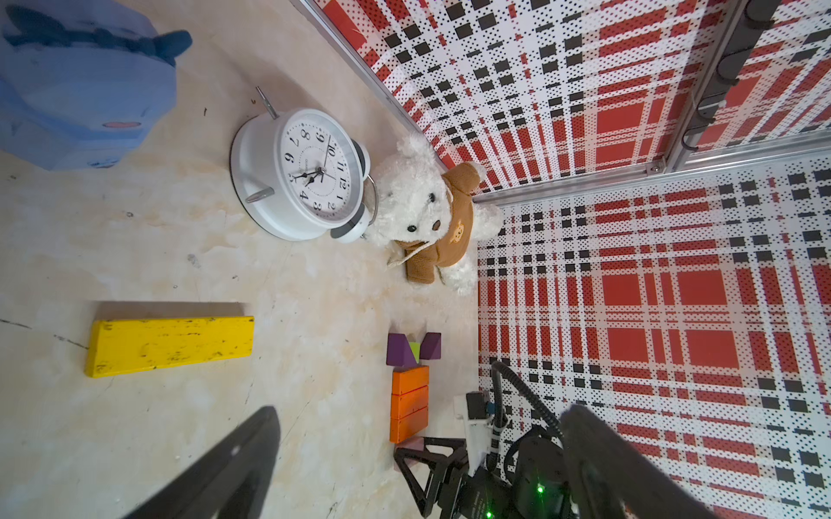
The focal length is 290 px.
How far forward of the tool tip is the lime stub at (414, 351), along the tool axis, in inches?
11.1

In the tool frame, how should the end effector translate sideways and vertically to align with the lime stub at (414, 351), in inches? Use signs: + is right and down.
-0.3, 9.4

